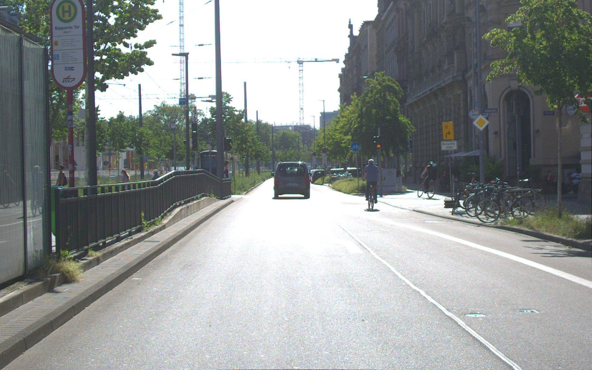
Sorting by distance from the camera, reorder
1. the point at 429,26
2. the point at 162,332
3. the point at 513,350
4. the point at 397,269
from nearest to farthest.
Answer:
1. the point at 513,350
2. the point at 162,332
3. the point at 397,269
4. the point at 429,26

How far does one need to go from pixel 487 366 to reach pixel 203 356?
226 centimetres

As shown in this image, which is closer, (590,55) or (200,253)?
(200,253)

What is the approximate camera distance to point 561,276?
601 inches

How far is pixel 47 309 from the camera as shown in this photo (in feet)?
33.9

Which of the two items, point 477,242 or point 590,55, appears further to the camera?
point 590,55

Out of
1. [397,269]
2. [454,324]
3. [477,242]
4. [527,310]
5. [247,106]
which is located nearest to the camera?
[454,324]

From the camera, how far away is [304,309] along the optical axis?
11222 millimetres

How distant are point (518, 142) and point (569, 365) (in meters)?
44.0

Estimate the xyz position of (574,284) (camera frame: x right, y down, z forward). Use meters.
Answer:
(3.77, 1.38, 14.22)

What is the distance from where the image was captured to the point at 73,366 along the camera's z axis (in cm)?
808

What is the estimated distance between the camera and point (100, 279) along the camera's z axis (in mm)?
12998

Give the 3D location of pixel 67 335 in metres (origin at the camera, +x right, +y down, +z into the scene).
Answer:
(-2.03, 1.37, 9.43)

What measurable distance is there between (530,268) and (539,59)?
9474 mm

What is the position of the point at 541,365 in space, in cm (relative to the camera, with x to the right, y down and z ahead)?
(194, 143, 829)

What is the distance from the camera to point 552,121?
1953 inches

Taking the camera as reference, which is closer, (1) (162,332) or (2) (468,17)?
(1) (162,332)

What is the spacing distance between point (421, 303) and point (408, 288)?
1.45 meters

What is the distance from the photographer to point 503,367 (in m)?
8.22

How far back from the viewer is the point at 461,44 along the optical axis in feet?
207

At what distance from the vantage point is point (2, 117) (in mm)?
10417

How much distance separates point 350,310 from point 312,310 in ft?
1.36

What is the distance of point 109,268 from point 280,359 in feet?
20.9
